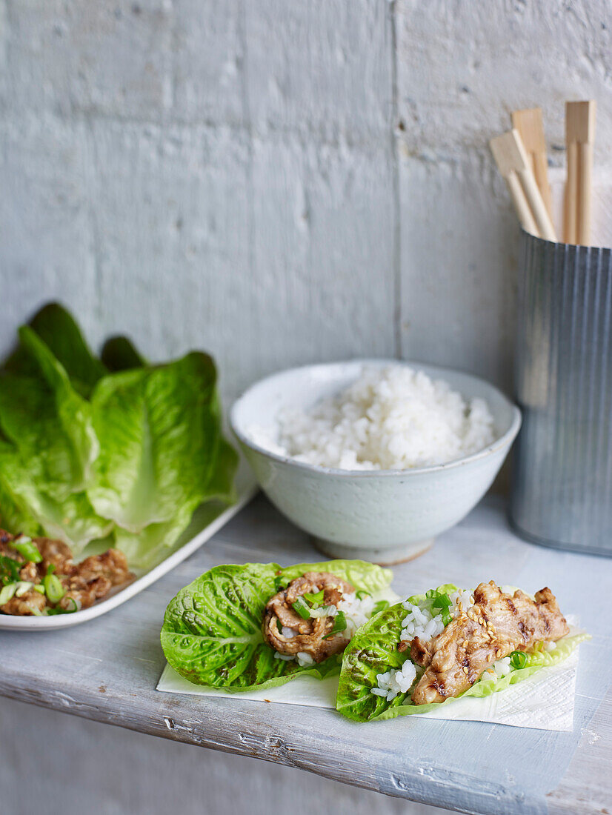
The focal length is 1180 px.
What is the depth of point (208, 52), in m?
0.68
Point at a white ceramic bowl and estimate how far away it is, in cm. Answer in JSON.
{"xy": [367, 494], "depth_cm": 55.8}
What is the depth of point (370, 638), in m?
0.51
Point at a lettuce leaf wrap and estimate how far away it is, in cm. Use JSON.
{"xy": [387, 658], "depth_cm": 49.8}
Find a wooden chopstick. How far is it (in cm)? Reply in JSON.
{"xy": [579, 171], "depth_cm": 57.9}
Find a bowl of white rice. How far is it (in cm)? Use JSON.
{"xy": [375, 450], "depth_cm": 59.5}
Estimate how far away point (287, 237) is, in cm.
69.3
